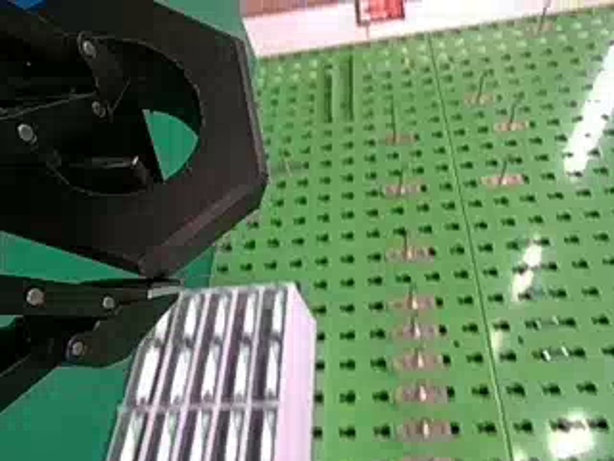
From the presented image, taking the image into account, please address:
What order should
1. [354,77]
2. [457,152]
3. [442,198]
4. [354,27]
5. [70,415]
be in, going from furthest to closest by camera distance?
[354,27]
[354,77]
[457,152]
[442,198]
[70,415]

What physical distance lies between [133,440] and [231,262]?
37.7cm

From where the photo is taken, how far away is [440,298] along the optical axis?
0.68 m

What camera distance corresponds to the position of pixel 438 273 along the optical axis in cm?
71.1

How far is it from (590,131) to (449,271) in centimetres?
44.6

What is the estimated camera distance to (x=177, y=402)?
53.5 cm

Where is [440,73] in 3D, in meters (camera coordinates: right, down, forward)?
(0.338, -0.396, 1.020)

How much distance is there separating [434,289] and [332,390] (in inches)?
9.40

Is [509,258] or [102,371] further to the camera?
[509,258]

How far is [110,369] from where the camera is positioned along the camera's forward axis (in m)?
0.55

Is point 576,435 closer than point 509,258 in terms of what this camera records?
Yes

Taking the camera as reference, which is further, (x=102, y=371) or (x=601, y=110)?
(x=601, y=110)

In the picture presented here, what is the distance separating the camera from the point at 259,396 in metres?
0.52

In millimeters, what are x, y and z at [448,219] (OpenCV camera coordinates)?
(269, -20, 766)

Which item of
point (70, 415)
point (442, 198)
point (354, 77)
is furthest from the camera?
point (354, 77)

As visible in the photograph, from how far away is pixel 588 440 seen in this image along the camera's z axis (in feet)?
1.69

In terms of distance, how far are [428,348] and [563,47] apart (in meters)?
0.85

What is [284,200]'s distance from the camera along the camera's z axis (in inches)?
35.12

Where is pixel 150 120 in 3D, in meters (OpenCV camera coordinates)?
(-0.248, -0.177, 0.689)

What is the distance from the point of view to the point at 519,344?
0.61 meters

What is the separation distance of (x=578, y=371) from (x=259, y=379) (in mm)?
457

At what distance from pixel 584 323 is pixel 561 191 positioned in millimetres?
267

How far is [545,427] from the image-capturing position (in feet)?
1.76
